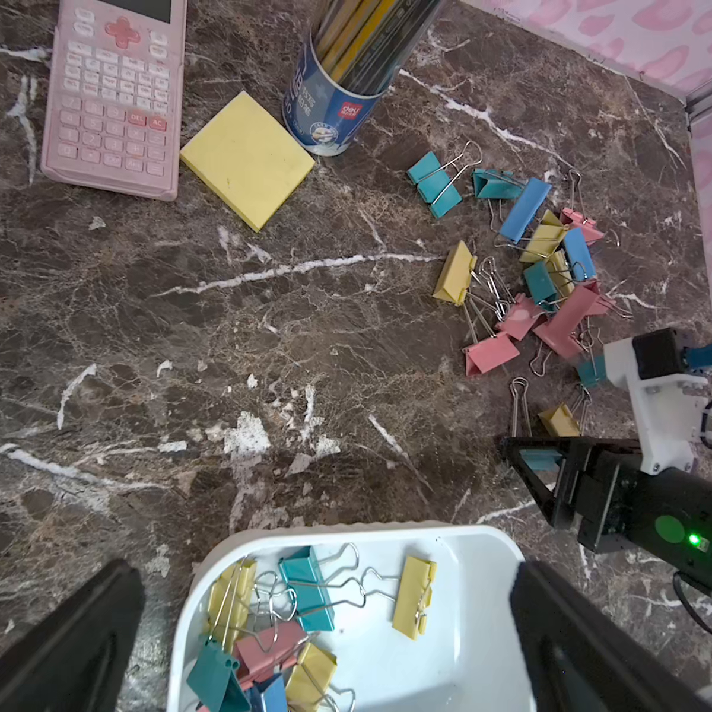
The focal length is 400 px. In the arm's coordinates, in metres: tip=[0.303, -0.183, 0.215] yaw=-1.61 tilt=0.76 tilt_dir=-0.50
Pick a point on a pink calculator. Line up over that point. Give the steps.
Pink calculator: at (114, 91)
Spot straight below the gripper: (213, 488)
Offset right in the image ~ -0.081 m
Offset up in the image ~ 0.249 m
Image right, in the arm's axes = (cos(yaw), sin(yaw)) = (cos(-1.61), sin(-1.61)) = (-0.039, -0.999)
Image up, in the arm's axes = (-sin(yaw), cos(yaw)) = (0.999, -0.039)
Move = offset right * image right + offset up * image up = -0.081 * (-0.039, -0.999) + 0.249 * (0.999, -0.039) = (0.252, 0.071) m
Target = tip + move = (0.303, -0.183) + (0.252, 0.071) = (0.555, -0.112) m
Length of the move = sqrt(0.252**2 + 0.071**2) = 0.262 m
Lined up to begin with (within 0.02 m)? 0.262 >= 0.02, so no
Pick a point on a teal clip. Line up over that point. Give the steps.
Teal clip: at (539, 459)
Spot straight below the gripper: (213, 488)
Offset right in the image ~ 0.266 m
Offset up in the image ~ 0.013 m
Image right, in the arm's axes = (cos(yaw), sin(yaw)) = (cos(-1.61), sin(-1.61)) = (-0.039, -0.999)
Image up, in the arm's axes = (-sin(yaw), cos(yaw)) = (0.999, -0.039)
Move = offset right * image right + offset up * image up = 0.266 * (-0.039, -0.999) + 0.013 * (0.999, -0.039) = (0.003, -0.266) m
Target = tip + move = (0.303, -0.183) + (0.003, -0.266) = (0.306, -0.449) m
Length of the move = sqrt(0.003**2 + (-0.266)**2) = 0.266 m
Lined up to begin with (within 0.02 m)? 0.266 >= 0.02, so no
